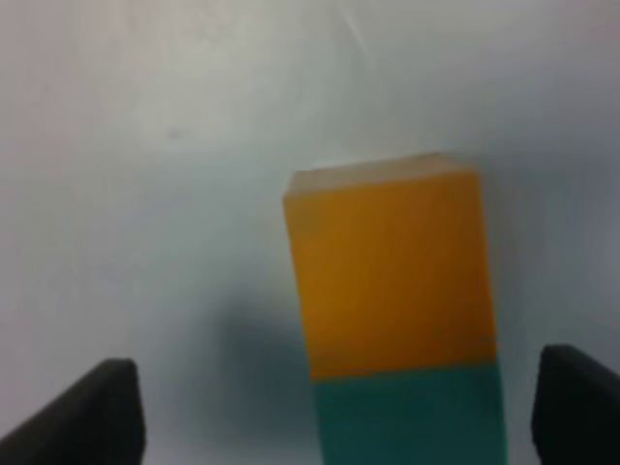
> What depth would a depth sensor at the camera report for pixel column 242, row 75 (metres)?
0.150
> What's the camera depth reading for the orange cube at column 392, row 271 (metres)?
0.110
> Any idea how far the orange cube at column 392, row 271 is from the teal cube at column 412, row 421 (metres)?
0.030
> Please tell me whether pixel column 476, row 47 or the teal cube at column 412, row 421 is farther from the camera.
pixel column 476, row 47
